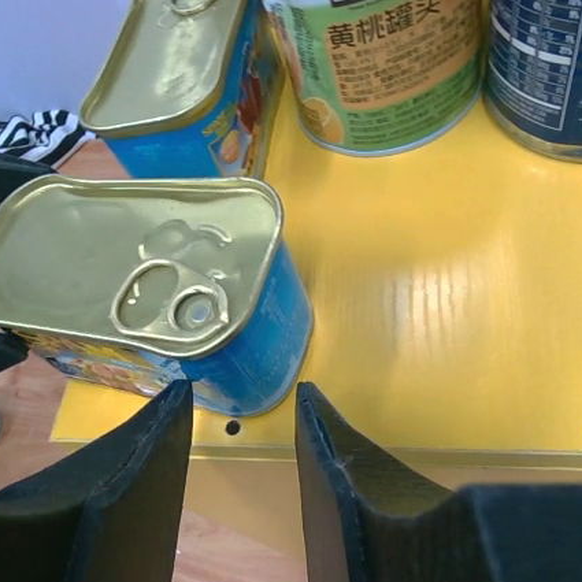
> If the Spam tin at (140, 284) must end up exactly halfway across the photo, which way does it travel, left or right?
right
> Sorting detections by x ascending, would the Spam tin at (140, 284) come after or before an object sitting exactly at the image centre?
before
